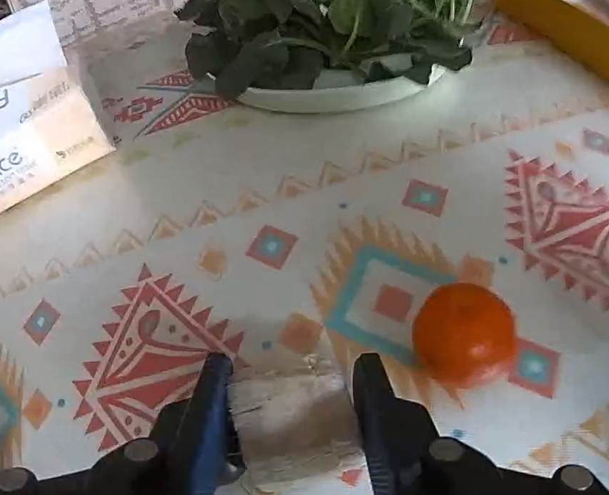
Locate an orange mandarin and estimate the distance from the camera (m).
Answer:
(465, 334), 0.118 m

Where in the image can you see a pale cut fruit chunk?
[296, 424]

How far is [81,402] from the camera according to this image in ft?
0.48

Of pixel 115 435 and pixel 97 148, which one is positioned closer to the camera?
pixel 115 435

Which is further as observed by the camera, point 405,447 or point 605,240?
point 605,240

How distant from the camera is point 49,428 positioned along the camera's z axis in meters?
0.14

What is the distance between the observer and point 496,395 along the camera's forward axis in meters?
0.13

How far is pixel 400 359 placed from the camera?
144 mm

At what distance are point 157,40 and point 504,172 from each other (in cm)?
33.7

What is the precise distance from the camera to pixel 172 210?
8.20 inches

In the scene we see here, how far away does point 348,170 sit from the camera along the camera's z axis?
208mm

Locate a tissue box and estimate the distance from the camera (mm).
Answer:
[3, 148], 204 mm

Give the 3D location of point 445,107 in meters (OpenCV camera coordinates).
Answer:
(0.080, -0.080, 0.232)

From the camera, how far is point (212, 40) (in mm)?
268

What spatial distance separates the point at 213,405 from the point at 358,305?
0.258 ft

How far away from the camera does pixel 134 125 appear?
10.61 inches

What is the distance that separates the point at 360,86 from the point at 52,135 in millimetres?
174

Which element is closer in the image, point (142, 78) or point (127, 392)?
point (127, 392)

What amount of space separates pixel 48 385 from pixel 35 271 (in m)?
0.07

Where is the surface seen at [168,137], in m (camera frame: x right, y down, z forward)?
(-0.082, -0.066, 0.251)
